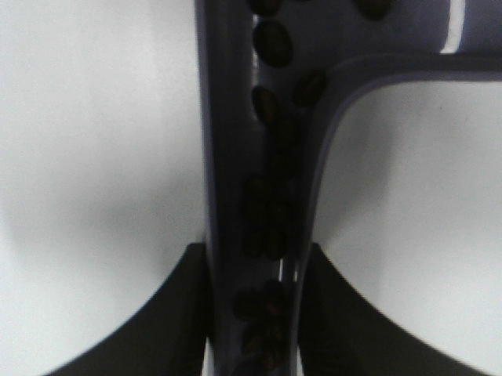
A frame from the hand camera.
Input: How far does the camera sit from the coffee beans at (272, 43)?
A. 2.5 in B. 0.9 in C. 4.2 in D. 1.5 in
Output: C
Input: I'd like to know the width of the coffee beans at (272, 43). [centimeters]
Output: 1.1 cm
